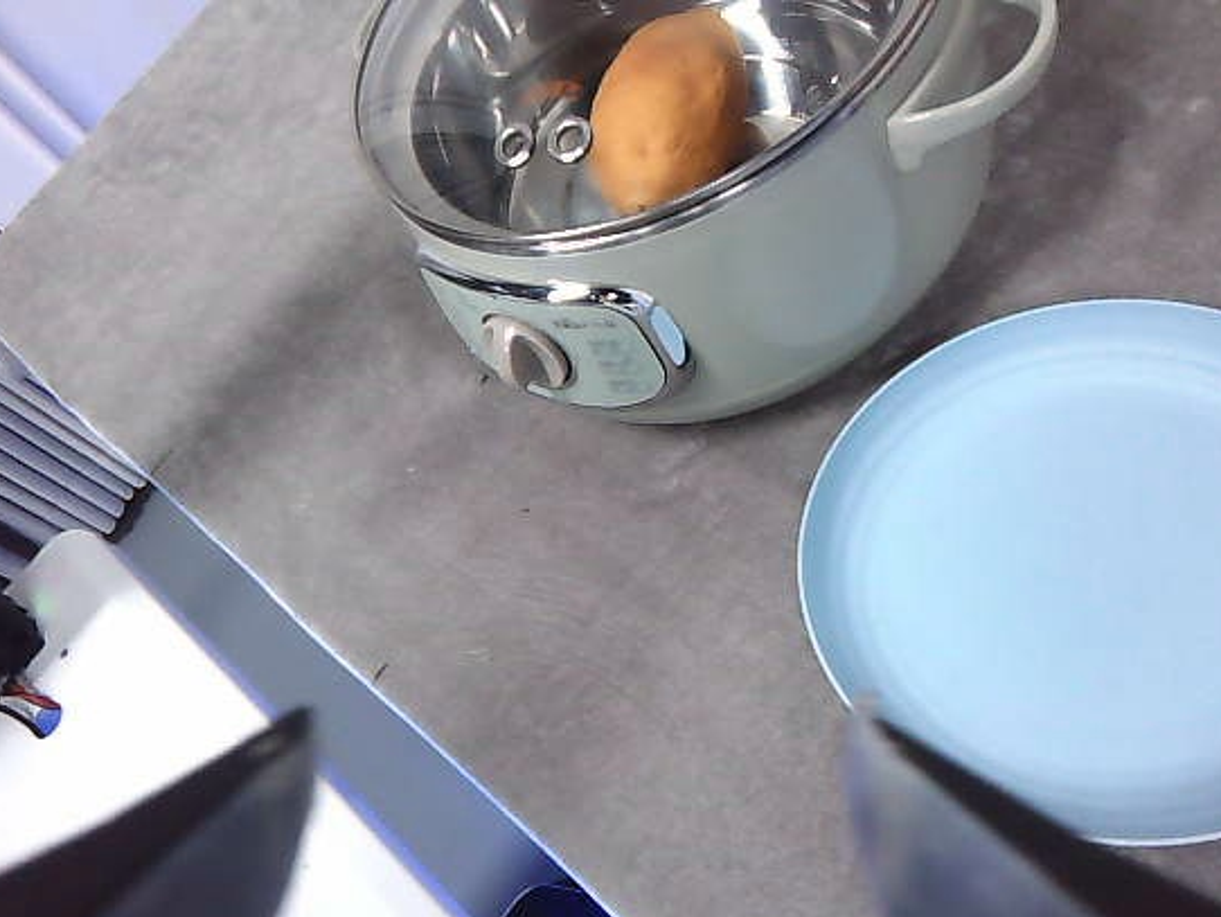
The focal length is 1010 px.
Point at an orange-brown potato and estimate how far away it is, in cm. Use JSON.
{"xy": [667, 113], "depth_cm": 40.3}
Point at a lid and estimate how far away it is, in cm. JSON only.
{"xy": [471, 88], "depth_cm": 46.3}
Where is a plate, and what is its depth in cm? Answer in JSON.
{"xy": [1044, 528], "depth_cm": 37.5}
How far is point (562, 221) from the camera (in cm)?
47.2
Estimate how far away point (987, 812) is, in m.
0.102
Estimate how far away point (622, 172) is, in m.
0.415
